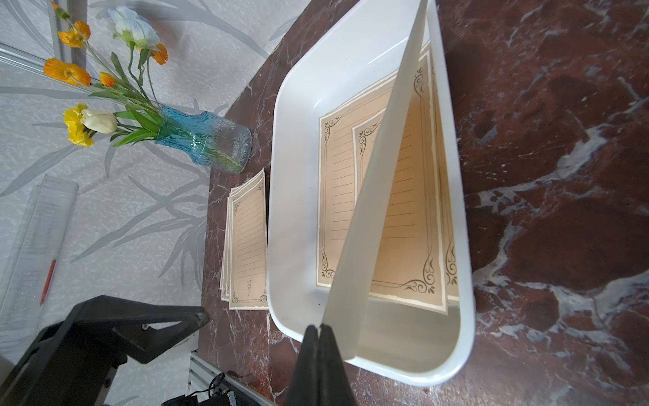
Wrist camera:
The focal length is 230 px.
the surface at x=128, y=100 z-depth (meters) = 0.471
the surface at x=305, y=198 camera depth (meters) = 0.368
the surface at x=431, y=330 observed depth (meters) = 0.210
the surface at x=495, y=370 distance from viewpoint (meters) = 0.187
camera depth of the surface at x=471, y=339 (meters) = 0.143
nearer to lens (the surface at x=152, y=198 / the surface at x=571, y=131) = surface at x=571, y=131
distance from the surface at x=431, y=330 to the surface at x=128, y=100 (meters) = 0.640
